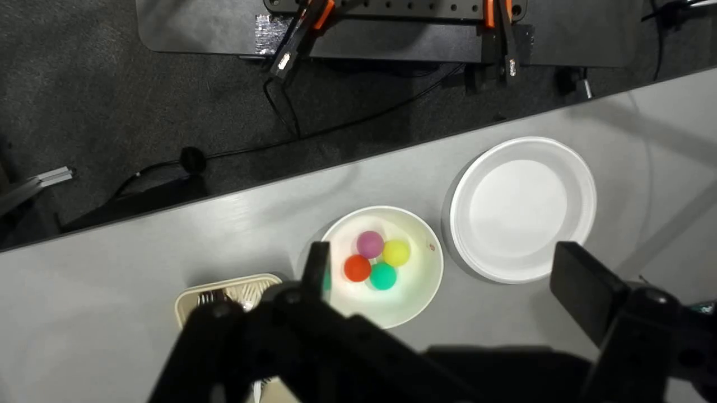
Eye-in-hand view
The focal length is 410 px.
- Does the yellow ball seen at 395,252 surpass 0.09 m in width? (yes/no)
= No
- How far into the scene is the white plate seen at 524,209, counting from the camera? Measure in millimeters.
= 630
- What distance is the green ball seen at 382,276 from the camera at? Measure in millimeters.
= 603
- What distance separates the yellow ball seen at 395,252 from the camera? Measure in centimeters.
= 58
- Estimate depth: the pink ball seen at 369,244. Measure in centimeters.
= 59
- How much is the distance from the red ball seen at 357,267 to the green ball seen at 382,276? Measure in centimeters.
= 4
